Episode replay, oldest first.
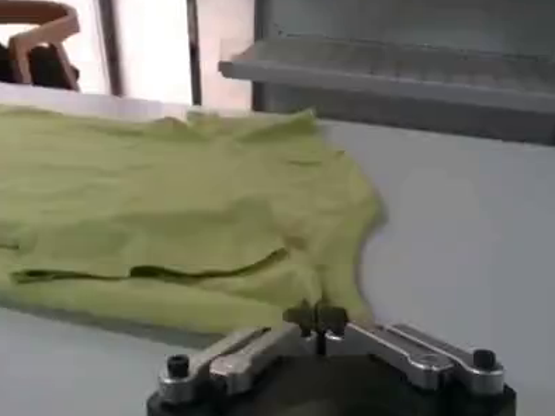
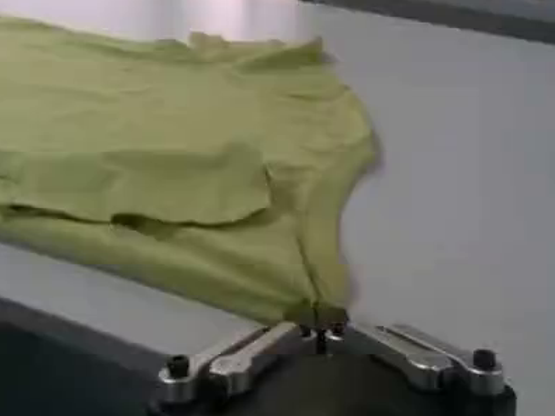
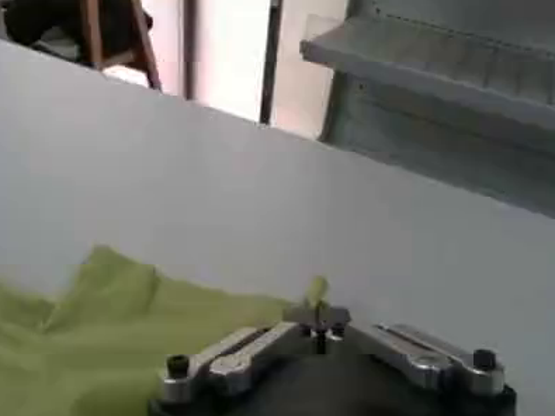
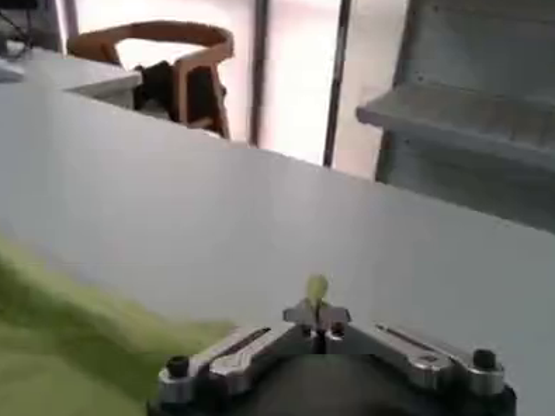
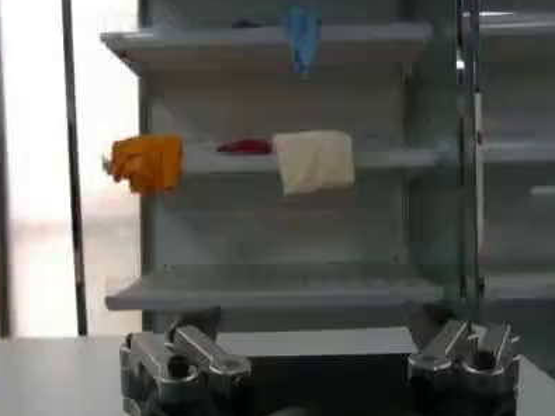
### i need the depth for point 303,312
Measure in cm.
155.2 cm

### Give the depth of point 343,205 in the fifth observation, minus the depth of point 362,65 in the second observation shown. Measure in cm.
105.9 cm

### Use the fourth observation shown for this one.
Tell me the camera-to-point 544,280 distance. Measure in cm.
41.4 cm

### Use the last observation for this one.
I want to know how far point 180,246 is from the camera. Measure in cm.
161.3 cm

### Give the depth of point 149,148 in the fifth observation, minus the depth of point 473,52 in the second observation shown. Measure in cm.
67.7 cm

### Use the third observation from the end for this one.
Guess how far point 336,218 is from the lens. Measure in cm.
31.7 cm

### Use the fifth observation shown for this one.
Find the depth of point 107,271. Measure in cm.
186.8 cm

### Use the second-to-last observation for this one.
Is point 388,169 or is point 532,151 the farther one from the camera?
Point 388,169

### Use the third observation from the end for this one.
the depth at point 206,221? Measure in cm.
29.9 cm

